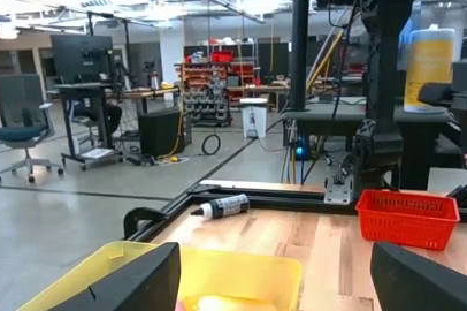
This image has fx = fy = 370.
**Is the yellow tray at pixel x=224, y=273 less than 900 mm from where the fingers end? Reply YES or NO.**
YES

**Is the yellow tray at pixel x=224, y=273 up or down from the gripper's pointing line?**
down

